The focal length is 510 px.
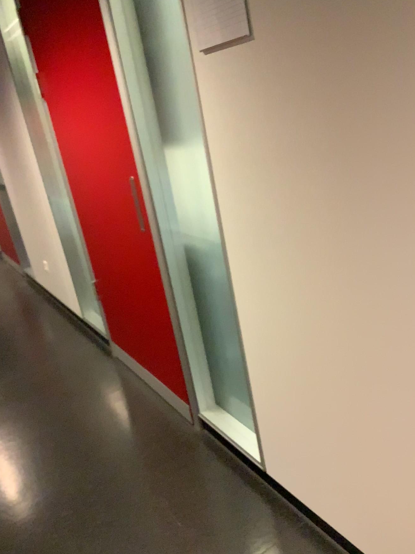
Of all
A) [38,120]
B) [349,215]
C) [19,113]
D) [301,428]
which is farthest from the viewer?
[19,113]

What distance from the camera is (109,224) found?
2341 millimetres

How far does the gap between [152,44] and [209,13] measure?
535 millimetres

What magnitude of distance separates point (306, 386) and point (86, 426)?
1390 mm

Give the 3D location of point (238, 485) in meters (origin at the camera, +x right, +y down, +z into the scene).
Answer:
(0.11, 0.77, 1.91)

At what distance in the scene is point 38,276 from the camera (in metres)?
4.33

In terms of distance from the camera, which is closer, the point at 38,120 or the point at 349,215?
the point at 349,215

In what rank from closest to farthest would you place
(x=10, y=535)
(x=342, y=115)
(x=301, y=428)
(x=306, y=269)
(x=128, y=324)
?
1. (x=342, y=115)
2. (x=306, y=269)
3. (x=301, y=428)
4. (x=10, y=535)
5. (x=128, y=324)

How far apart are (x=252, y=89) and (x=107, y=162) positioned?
107cm

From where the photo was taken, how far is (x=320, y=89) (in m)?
1.02

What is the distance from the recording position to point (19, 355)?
3.33 metres

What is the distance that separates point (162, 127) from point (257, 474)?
52.4 inches

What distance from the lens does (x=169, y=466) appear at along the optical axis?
6.84 feet

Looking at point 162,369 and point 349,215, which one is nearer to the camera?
point 349,215

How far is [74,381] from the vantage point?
2872 mm

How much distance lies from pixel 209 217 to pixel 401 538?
1.07m

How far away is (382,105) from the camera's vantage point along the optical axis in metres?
0.91

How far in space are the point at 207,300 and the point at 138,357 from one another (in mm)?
820

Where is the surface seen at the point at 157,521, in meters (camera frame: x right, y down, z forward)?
(-0.18, 0.87, 1.83)

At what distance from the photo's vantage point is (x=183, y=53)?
61.9 inches

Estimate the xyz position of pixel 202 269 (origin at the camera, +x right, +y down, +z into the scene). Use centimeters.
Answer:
(-2, -3, 193)

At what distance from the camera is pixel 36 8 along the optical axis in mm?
2184
